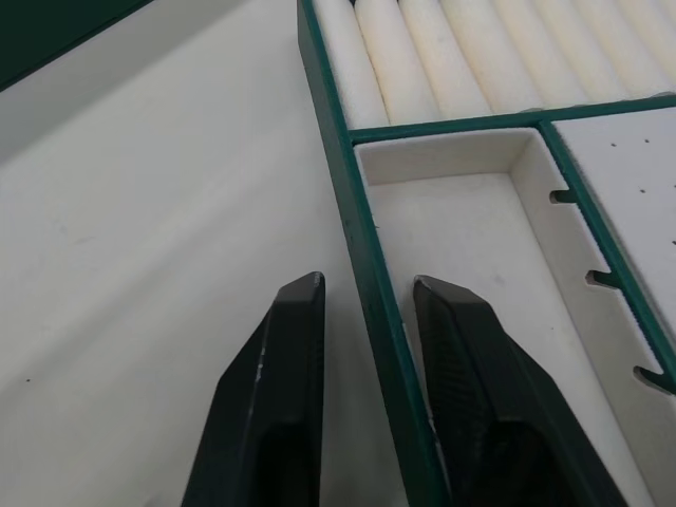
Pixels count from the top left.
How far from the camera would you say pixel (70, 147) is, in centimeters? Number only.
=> 12.7
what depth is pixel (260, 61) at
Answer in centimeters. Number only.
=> 14.6
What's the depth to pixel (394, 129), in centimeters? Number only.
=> 10.6
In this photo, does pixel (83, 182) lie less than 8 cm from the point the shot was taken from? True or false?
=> false
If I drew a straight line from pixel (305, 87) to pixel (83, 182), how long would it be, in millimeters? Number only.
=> 76
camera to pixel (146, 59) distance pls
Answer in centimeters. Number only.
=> 14.5
